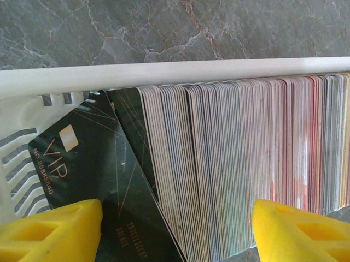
How much do the fingers need to go left or right to get in line with the credit cards seen at (229, 163) in mm? A rough figure will do. Tell me briefly. Answer: Maybe 22 millimeters right.
Is the tool tip left of the dark green card seen at (76, 163)? Answer: No
My hand camera: how far up or down to the credit cards seen at (229, 163) from my aim in mm? A rough figure will do. Tell me briefly. Answer: Estimate: 19 millimeters up.
up or down, end-effector frame, gripper line to the dark green card seen at (76, 163), how far
(in mm) A rough figure will do. Tell me briefly. Answer: Should be 22 millimeters up.
